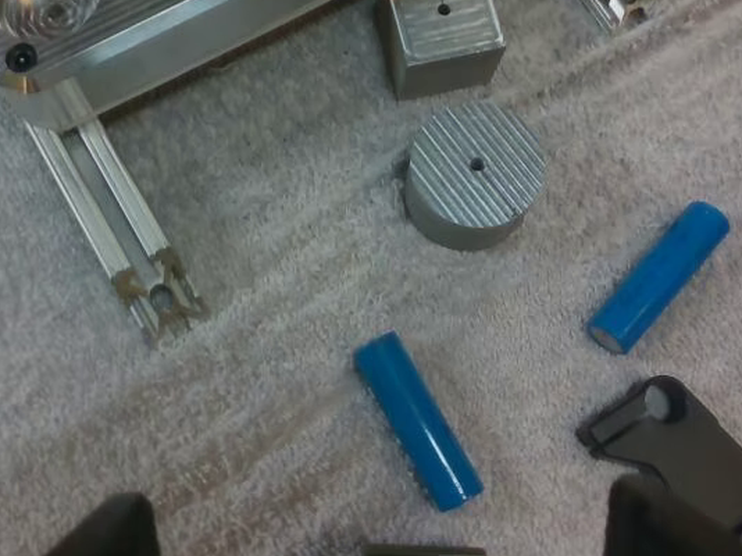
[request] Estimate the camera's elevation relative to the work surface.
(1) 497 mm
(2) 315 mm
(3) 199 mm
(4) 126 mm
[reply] 2
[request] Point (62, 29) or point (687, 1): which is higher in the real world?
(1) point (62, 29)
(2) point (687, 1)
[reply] 1
